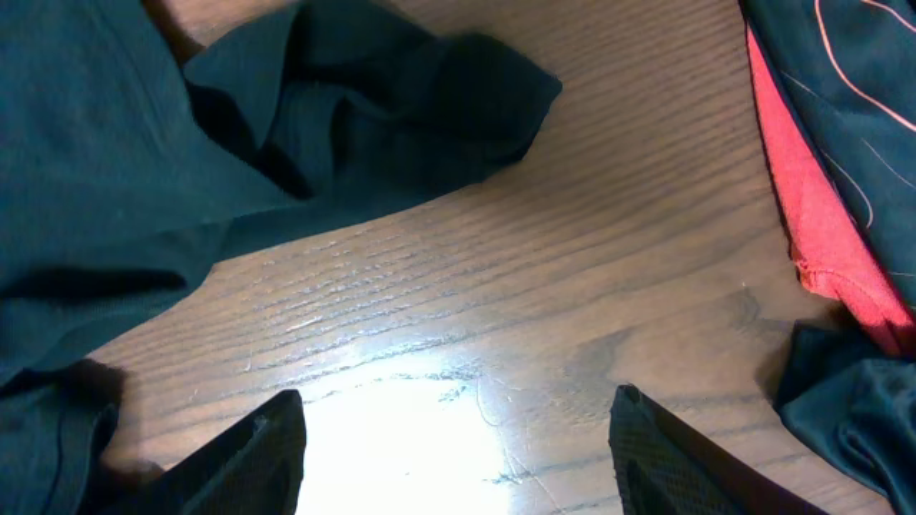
Sideways move to line up with the fabric at <840, 273>, please. Roughly is fine.
Roughly 161 mm to the right.
If the gripper moves 110 mm in the direction it points, is it still short of the dark cloth at <845, 405>, or not?
Nope
Before grasping the dark cloth at <845, 405>, should you move the gripper right?
Yep
